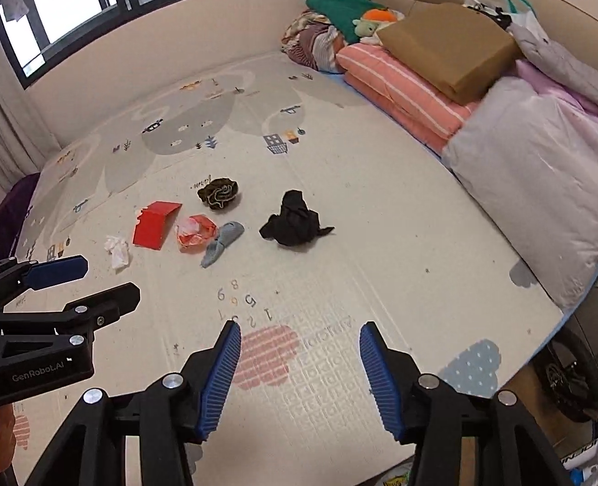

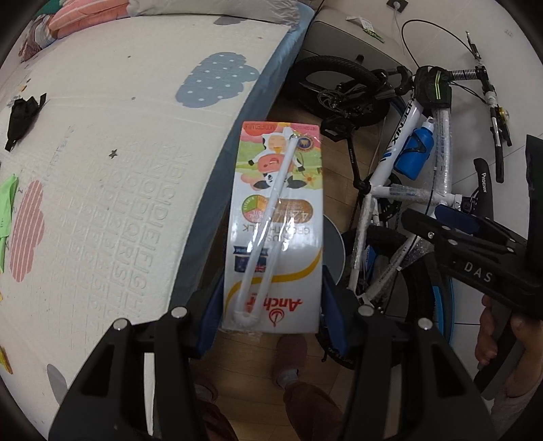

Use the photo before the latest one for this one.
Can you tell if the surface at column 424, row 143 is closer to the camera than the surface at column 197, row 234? No.
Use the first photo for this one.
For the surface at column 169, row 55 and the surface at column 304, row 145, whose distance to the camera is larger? The surface at column 169, row 55.
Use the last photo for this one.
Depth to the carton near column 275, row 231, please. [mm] Approximately 102 millimetres.
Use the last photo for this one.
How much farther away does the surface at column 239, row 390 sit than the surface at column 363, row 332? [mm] Approximately 500 millimetres.
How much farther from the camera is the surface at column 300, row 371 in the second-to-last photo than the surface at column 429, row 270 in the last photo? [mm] 98 millimetres.
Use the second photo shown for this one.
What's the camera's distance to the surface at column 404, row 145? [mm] Approximately 470 millimetres.
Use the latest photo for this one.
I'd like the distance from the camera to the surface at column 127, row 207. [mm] Approximately 185 millimetres.
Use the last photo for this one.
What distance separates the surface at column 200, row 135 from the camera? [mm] Approximately 222 millimetres.
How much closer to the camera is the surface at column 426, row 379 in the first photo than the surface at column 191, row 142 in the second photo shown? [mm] 141 millimetres.
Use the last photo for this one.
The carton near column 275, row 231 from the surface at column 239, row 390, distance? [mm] Approximately 784 millimetres.
